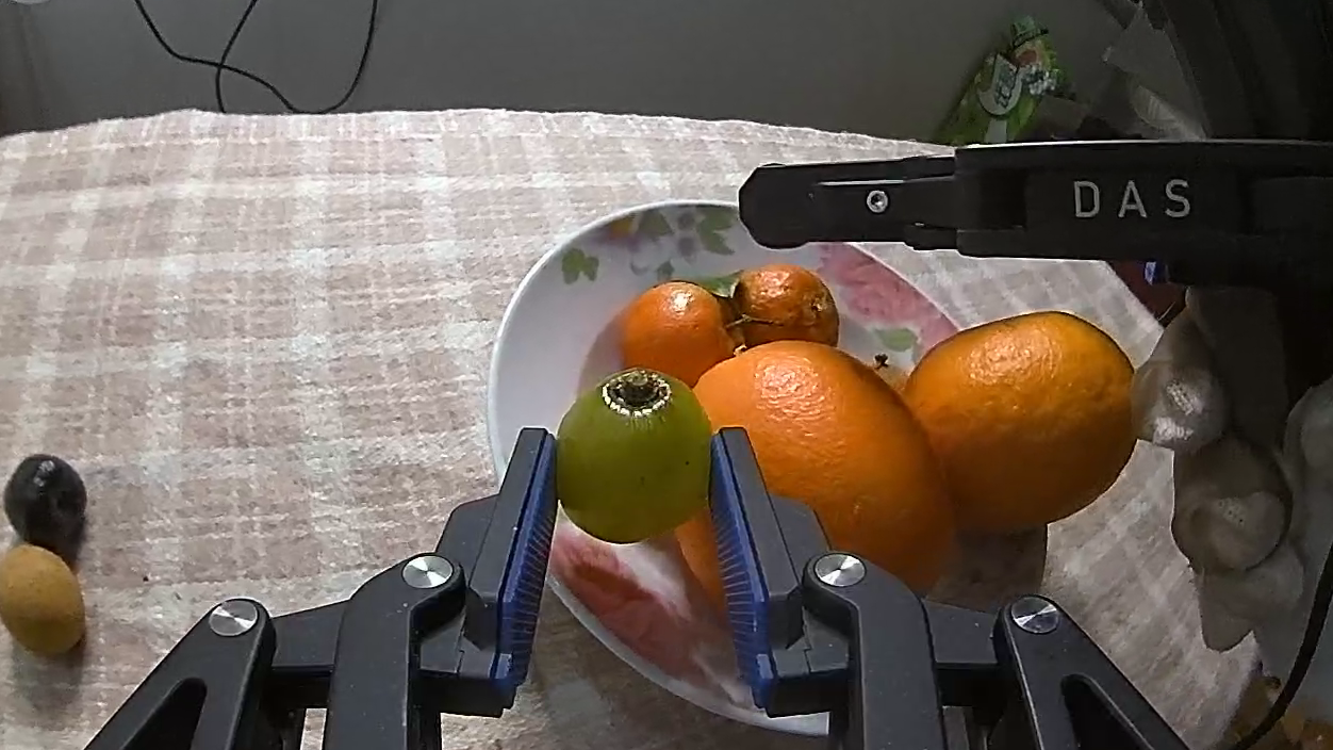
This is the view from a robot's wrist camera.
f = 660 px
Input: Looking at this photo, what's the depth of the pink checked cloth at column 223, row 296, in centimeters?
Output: Its depth is about 18.3 centimeters.
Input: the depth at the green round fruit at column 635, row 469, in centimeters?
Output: Maybe 11.1 centimeters.
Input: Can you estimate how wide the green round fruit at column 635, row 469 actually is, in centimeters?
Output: 2.8 centimeters
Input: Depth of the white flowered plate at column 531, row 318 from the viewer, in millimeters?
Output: The depth is 176 millimeters.
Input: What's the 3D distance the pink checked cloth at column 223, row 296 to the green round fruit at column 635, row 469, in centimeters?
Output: It's about 15.5 centimeters.
